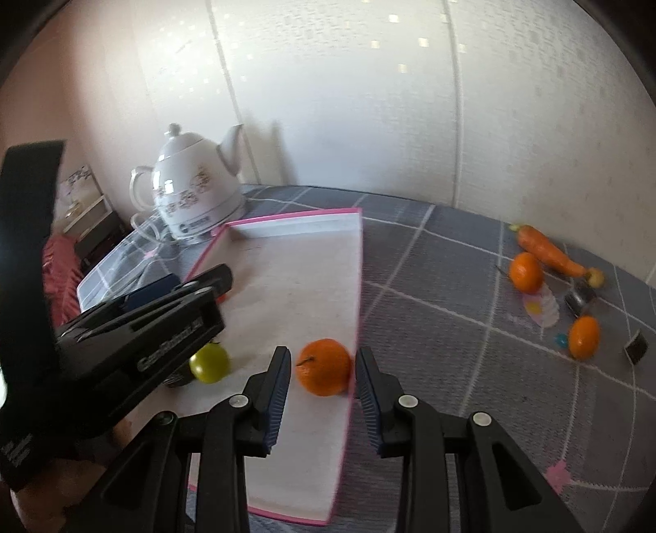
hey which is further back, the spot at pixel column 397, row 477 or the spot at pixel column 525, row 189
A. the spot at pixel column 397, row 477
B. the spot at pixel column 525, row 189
B. the spot at pixel column 525, row 189

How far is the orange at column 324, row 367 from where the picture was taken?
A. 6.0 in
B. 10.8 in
A. 6.0 in

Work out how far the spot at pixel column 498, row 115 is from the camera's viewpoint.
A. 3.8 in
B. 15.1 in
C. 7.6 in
C. 7.6 in

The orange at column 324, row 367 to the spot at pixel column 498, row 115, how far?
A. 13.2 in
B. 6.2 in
A. 13.2 in

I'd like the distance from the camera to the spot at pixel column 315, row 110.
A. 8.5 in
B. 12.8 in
B. 12.8 in

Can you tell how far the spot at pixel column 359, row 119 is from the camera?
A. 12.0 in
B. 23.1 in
A. 12.0 in

